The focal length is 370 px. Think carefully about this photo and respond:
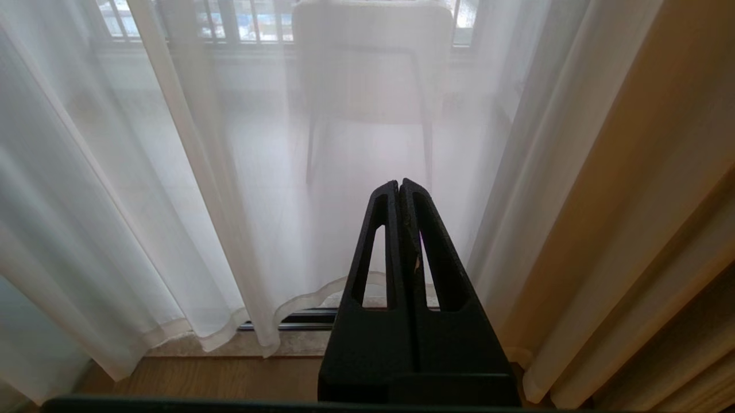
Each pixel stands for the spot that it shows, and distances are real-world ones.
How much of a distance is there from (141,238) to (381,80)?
0.620 meters

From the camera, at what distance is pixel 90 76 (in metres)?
0.562

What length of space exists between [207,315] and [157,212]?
1.366ft

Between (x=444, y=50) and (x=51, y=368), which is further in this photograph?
(x=51, y=368)

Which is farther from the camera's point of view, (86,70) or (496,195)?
(496,195)

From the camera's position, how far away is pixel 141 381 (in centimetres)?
104.6

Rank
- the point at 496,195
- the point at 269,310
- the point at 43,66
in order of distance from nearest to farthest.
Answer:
the point at 43,66, the point at 496,195, the point at 269,310

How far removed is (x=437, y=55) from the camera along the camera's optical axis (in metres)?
0.611

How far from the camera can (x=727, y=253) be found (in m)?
0.580

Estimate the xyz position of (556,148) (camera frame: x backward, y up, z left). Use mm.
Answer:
(-612, 104, -315)

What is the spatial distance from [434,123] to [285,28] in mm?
318

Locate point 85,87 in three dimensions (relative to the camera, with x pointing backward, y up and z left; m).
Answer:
(-0.569, 0.194, 0.448)

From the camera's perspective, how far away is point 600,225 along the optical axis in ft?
2.351

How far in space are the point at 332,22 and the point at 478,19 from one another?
0.231 m

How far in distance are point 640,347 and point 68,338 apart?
1.372 meters

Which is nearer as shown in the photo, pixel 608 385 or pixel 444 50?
pixel 444 50

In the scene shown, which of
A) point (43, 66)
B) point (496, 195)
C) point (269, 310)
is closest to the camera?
point (43, 66)

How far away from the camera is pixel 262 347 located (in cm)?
107.3

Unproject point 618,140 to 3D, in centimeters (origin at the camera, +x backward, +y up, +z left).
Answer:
(-58.2, 11.1, -39.9)

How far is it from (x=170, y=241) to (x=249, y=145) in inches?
13.71

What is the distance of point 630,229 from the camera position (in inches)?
26.42

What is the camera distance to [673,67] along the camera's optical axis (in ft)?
1.657

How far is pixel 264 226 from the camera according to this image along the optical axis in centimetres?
81.6
